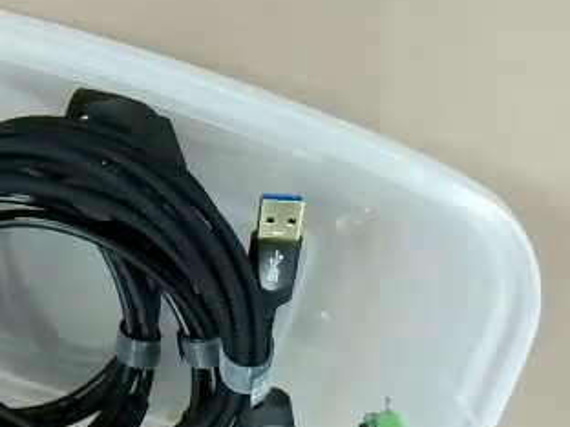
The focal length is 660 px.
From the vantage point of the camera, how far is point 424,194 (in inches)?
7.03

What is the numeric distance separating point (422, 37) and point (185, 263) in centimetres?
14.9

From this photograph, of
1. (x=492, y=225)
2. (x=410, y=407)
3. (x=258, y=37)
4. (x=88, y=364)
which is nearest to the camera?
(x=492, y=225)

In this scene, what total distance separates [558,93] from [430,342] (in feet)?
0.428

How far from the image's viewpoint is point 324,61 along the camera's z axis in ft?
0.898

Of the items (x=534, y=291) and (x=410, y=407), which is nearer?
(x=534, y=291)

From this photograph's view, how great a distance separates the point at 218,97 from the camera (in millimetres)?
169

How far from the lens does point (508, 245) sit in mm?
180

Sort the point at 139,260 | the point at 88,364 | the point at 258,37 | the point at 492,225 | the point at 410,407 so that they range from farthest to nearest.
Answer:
the point at 410,407 → the point at 88,364 → the point at 258,37 → the point at 139,260 → the point at 492,225

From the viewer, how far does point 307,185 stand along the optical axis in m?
0.282

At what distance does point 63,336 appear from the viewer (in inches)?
11.23

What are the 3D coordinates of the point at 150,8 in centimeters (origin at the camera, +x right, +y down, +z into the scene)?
(-5.3, -8.6, 26.2)

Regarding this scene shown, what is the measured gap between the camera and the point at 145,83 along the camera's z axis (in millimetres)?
166

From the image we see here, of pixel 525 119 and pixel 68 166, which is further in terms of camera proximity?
pixel 525 119

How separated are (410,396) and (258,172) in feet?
0.438

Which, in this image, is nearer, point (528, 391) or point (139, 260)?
point (139, 260)

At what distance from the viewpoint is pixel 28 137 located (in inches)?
7.60

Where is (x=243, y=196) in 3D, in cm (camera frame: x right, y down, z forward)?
(-1.7, -0.7, 28.1)

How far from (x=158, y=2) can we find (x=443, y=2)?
0.396 ft

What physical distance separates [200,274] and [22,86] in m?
0.127

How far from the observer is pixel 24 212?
213mm

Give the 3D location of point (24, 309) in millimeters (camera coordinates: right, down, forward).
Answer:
(-117, 43, 281)

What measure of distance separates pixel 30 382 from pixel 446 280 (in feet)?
0.662
